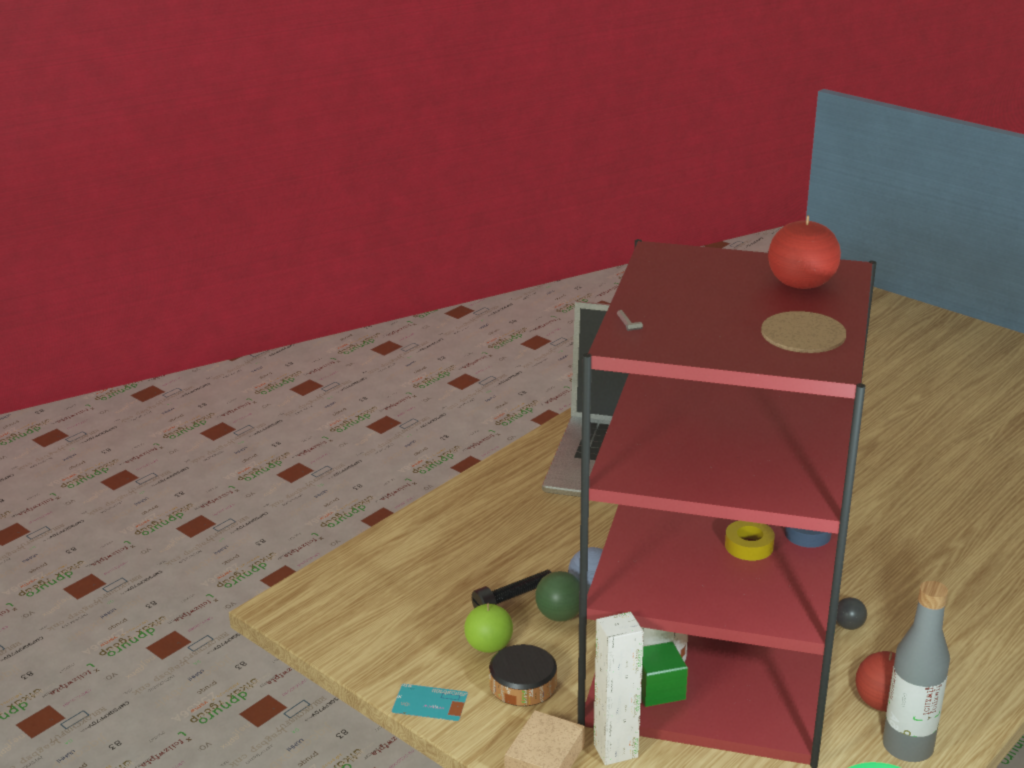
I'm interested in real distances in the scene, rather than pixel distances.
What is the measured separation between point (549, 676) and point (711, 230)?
10.699 feet

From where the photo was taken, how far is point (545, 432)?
2355mm

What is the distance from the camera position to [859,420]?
57.31 inches

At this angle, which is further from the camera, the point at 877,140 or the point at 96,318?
the point at 96,318

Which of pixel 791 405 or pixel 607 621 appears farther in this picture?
pixel 791 405

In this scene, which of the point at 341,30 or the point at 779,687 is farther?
the point at 341,30

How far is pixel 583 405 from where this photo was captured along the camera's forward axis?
1.53 metres

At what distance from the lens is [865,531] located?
2102 millimetres

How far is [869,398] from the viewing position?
8.005 ft

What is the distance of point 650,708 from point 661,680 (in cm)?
4.1

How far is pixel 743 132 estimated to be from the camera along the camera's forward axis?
15.558ft

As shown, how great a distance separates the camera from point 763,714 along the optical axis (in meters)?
1.75

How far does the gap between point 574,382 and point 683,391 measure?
59.4cm

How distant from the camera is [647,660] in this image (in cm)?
175.5

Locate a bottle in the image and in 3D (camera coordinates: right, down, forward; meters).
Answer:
(919, 680), at (0.462, 0.336, 1.635)

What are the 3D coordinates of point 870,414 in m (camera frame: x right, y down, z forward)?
(0.595, 0.051, 2.394)

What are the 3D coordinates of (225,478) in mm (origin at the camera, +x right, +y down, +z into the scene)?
(-724, 239, 3642)

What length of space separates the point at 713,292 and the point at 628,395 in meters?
0.20
